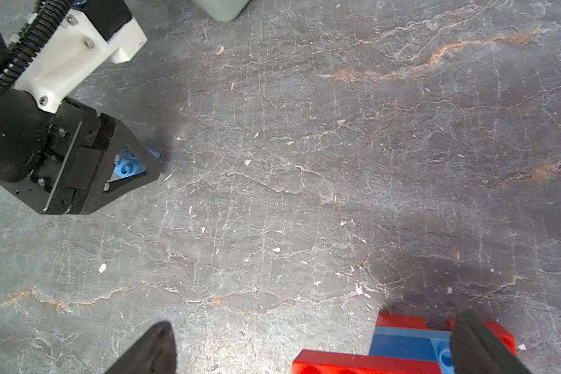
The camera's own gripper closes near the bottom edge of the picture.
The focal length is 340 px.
(1) is the square blue lego brick left of the jaws
Solution: nope
(2) camera to the square blue lego brick distance pls
Measure in centimetres.
Solution: about 17.8 cm
